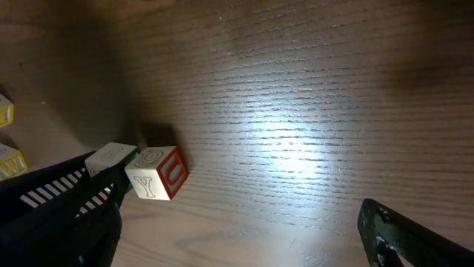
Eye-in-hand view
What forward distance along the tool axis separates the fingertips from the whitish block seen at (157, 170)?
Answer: ~6.4 cm
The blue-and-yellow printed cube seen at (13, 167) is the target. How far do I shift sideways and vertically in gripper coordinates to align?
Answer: left 25.2 cm and down 7.7 cm
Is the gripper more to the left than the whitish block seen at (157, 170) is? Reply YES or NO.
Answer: NO
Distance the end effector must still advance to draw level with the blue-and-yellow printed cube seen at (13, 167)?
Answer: ~15.6 cm
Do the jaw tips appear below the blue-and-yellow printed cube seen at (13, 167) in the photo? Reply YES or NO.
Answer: YES
